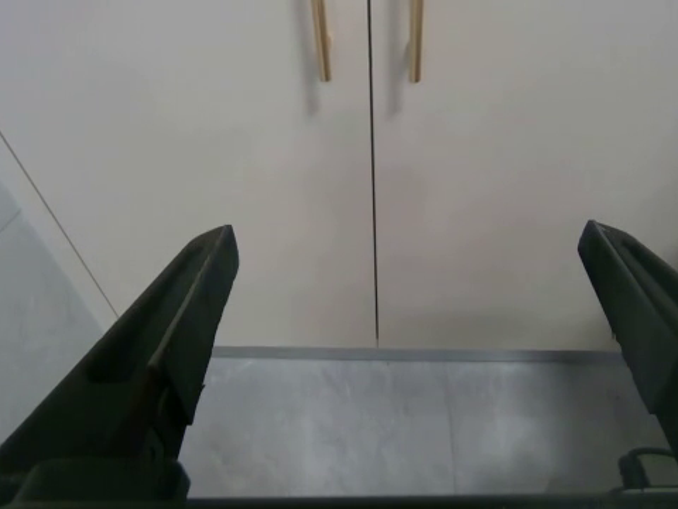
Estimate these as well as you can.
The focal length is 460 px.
### Estimate depth: the grey floor @ (393, 410). (in centimeters)
76.6 centimeters.

### Which of the two, point (342, 402) or point (541, 239), is further from the camera?
Point (342, 402).

### Does the camera see point (533, 246) at a greater distance than point (613, 426)? (yes/no)
No.

### distance point (533, 246) and the grey floor @ (393, 410)
(in centimeters)
37.2 centimeters.

### Is it the case that point (45, 286) lies farther from the camera than point (486, 91)? (yes/no)
Yes.

